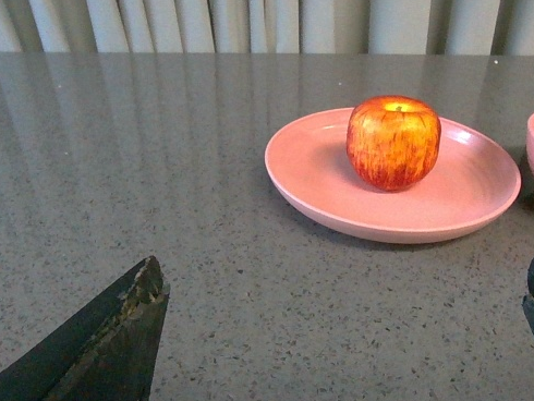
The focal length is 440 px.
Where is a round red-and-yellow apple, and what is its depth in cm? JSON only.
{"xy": [393, 131], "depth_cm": 29.3}
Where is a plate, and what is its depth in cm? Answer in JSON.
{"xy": [471, 185], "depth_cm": 33.1}
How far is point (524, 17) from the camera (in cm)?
68.4
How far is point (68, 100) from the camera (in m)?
0.520
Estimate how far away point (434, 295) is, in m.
0.246
